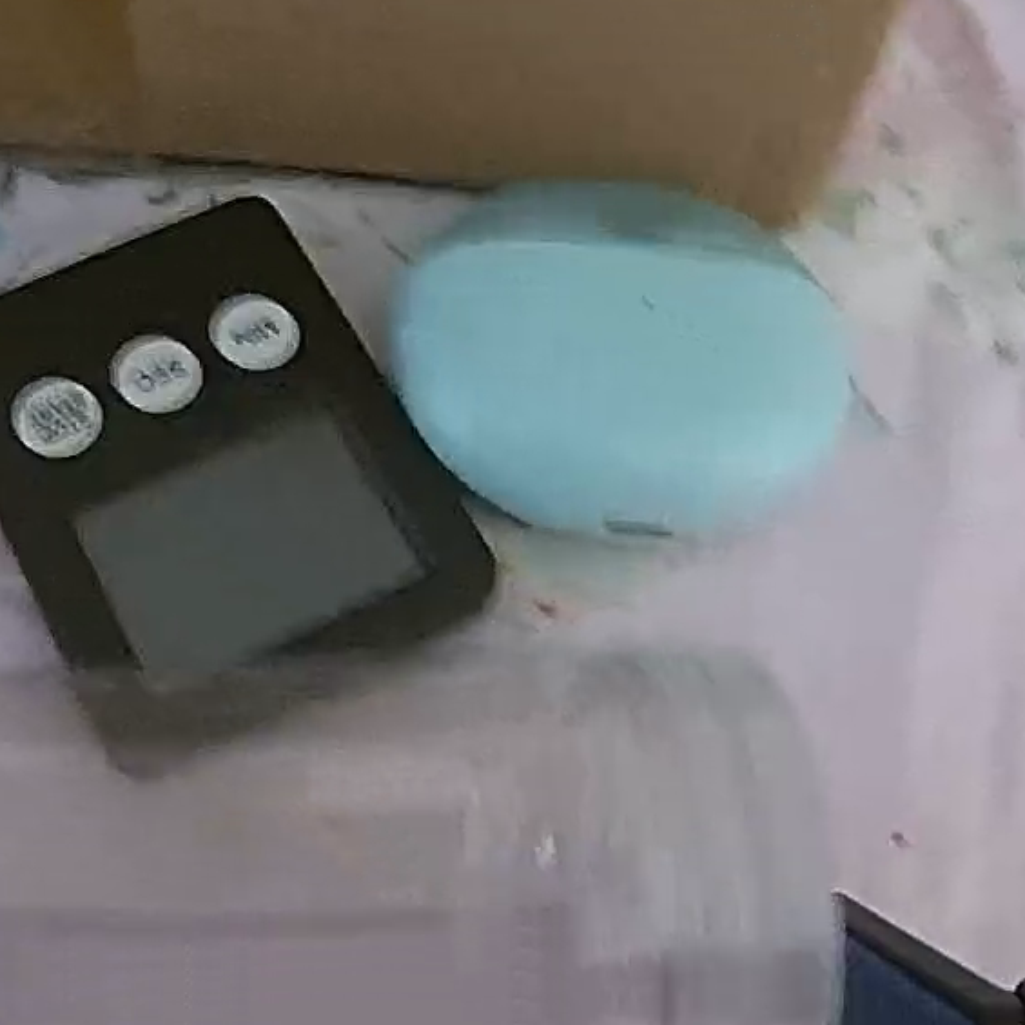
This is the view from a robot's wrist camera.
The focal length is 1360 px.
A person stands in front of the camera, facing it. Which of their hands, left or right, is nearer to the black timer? right
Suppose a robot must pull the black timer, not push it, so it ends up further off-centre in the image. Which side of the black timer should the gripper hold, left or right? left
